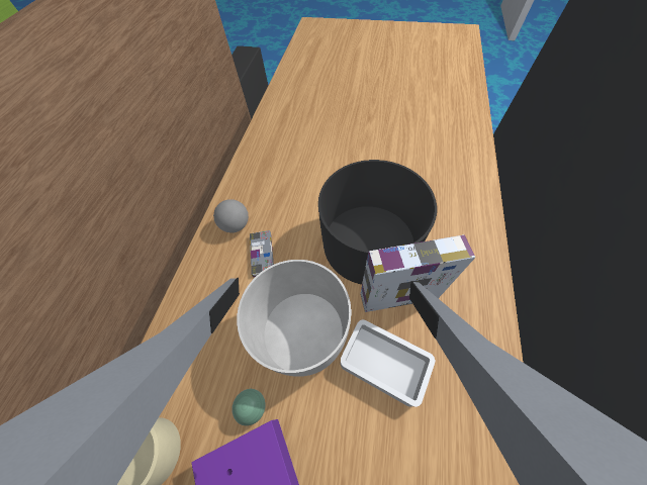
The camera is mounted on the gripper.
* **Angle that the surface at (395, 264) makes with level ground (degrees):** 0°
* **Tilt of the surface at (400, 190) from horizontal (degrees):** 89°
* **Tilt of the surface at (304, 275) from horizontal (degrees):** 87°
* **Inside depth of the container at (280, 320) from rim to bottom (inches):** 4.0 inches
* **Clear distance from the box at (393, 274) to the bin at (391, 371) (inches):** 0.8 inches
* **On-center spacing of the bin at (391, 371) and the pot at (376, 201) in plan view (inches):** 7.5 inches
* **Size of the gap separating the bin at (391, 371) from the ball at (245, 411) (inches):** 4.1 inches
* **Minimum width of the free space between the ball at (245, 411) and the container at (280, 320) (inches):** 1.3 inches
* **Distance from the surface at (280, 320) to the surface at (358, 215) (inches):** 8.8 inches
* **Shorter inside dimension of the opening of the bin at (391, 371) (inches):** 2.1 inches
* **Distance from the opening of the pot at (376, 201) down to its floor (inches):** 4.2 inches
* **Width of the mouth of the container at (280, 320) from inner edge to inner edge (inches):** 4.9 inches
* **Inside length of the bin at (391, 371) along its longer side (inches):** 3.7 inches
